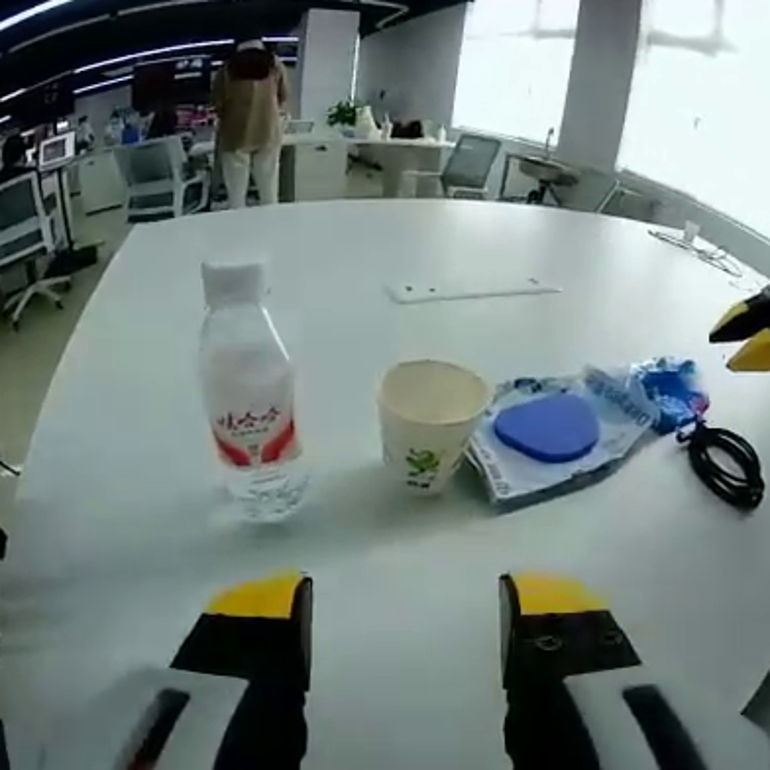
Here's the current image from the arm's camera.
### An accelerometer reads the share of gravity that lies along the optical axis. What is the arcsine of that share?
38 deg.

